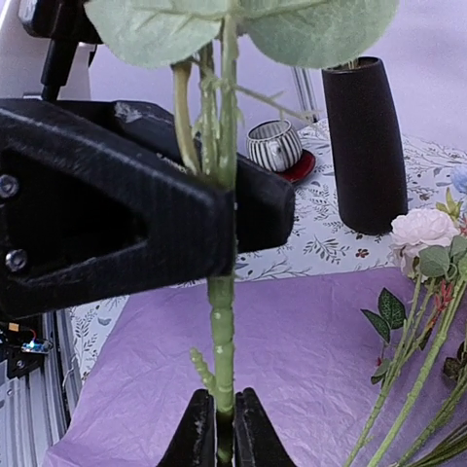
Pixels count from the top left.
- Quick check: is the large leaf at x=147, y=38 to the left of the end effector?
(A) No (B) Yes
- (B) Yes
- which way vertically in the image should the gripper go to back away from the large leaf, down or up?
(A) down (B) up
- (A) down
